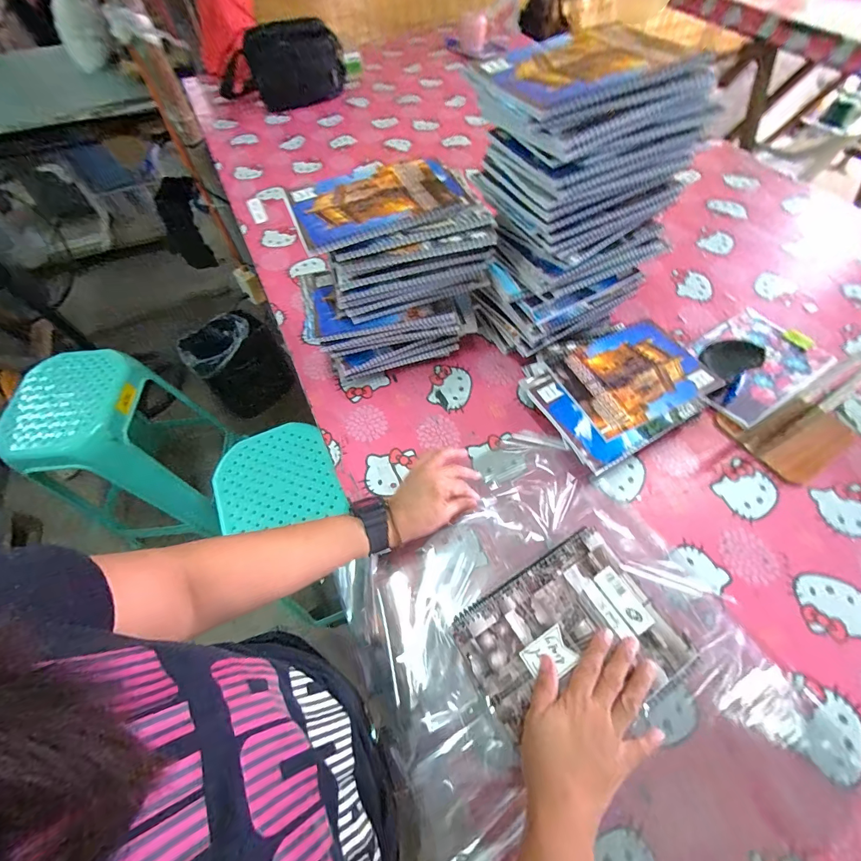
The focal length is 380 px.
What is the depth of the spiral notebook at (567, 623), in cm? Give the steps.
Edge pixels: (489, 707), (647, 595)
Real span ≈ 19.5 cm
Apparent span = √((647 − 489)² + (707 − 595)²) = 194 px
Depth = focal length × real span ÷ apparent span = 380 × 19.5 ÷ 194 = 38.2 cm
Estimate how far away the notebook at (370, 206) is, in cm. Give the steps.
Edge pixels: (298, 228), (458, 175)
Real span ≈ 21.6 cm
Apparent span = √((458 − 298)² + (228 − 175)²) = 169 px
Depth = focal length × real span ÷ apparent span = 380 × 21.6 ÷ 169 = 48.6 cm
